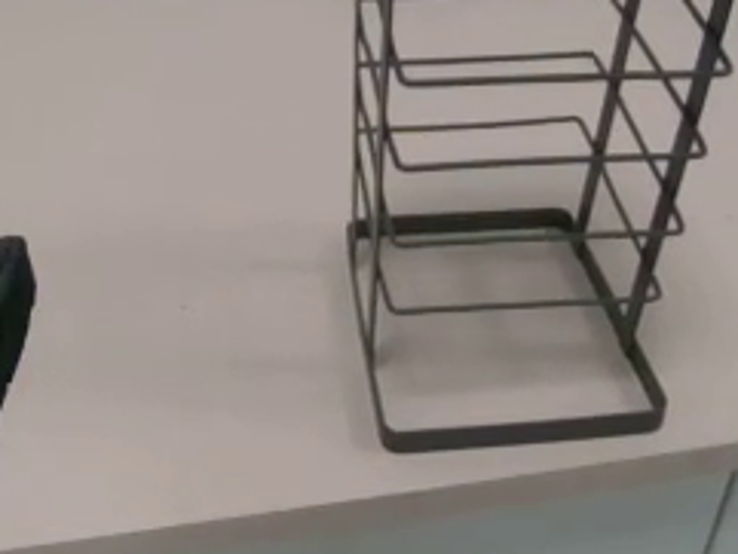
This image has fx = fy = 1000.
### camera distance: the spot at pixel (105, 549) less than the spot at pixel (598, 267)?
yes

### what is distance of the spot at pixel (583, 362) to the camera
Roughly is fine.
433mm

### Tell me the distance from the viewpoint to the spot at pixel (102, 123). Roughly is fine.
610mm

### Give the depth of the spot at pixel (417, 537) relative to the camera. Roughly is fine.
412mm

